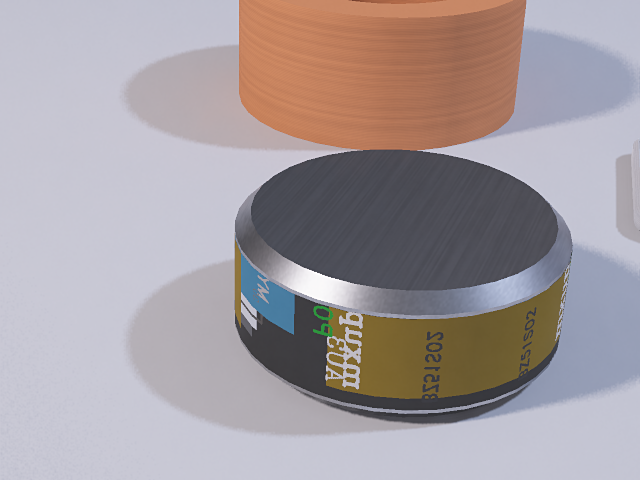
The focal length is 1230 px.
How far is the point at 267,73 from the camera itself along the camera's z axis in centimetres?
43.5

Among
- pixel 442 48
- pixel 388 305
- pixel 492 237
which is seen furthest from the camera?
pixel 442 48

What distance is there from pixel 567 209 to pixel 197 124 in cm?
13.7

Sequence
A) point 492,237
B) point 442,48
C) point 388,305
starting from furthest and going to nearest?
1. point 442,48
2. point 492,237
3. point 388,305

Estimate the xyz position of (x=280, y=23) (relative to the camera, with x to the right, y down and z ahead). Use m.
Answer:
(-0.013, -0.074, 0.421)

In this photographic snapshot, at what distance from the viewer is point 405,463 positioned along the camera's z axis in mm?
278

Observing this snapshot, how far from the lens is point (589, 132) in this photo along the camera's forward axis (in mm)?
448

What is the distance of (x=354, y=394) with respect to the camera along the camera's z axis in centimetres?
28.7

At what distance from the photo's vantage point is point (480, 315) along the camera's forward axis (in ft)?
0.913

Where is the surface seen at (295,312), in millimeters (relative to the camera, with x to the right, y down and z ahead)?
(-6, 17, 285)

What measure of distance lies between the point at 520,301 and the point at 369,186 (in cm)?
5.9

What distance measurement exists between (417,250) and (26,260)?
12.3cm

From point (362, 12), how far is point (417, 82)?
1.19 inches

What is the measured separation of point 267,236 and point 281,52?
14.4 centimetres

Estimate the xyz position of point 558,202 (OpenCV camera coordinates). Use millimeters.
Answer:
(77, -12, 397)

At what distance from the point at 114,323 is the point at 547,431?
4.56 inches

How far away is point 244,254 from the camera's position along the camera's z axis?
298mm

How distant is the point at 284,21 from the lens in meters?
0.420

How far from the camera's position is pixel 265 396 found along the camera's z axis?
299 millimetres

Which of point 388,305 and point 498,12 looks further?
point 498,12

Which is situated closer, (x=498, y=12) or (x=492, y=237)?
(x=492, y=237)

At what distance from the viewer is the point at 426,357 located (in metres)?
0.281

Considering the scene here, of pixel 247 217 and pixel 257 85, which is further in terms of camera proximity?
pixel 257 85
